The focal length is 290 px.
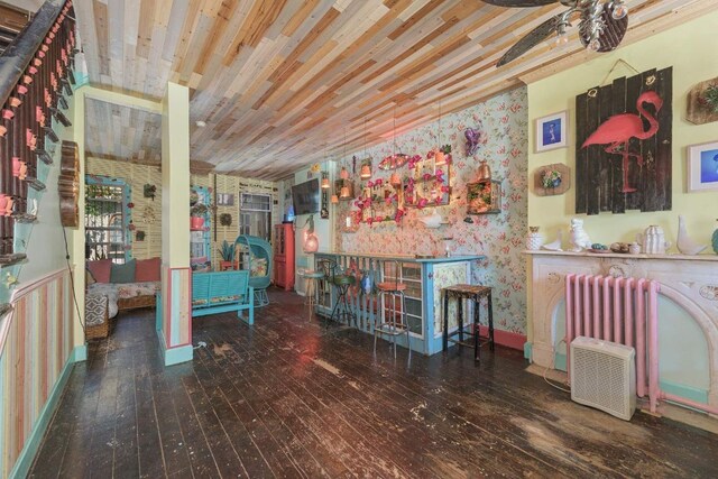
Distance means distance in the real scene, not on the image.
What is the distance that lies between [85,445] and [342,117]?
157 inches

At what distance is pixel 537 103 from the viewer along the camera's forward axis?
3.01 meters

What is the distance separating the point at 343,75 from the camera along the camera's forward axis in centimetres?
300

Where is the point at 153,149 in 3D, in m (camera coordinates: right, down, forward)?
(-3.90, -1.70, 5.57)

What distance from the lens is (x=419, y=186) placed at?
441 cm

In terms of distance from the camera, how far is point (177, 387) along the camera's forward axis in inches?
102

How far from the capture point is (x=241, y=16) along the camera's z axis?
86.4 inches

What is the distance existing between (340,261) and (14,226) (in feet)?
10.7

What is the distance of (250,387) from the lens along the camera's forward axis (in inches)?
102

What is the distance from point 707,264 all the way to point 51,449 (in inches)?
178

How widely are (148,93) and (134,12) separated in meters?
1.43

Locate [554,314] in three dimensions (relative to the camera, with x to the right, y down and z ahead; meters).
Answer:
(1.89, 0.73, 2.84)

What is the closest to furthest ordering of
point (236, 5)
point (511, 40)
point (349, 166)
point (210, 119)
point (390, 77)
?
1. point (236, 5)
2. point (511, 40)
3. point (390, 77)
4. point (210, 119)
5. point (349, 166)

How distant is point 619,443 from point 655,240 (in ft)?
4.87

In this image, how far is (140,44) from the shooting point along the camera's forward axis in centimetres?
252

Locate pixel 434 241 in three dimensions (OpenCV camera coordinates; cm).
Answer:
(110, 3, 426)

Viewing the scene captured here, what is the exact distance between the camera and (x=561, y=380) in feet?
8.55

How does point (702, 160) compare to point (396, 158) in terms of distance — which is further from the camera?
point (396, 158)

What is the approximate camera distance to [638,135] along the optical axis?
7.97ft

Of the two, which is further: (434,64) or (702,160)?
(434,64)

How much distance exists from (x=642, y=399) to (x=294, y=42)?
4011mm

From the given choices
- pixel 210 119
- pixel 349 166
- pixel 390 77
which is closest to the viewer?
pixel 390 77

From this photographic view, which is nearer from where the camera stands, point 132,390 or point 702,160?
point 702,160
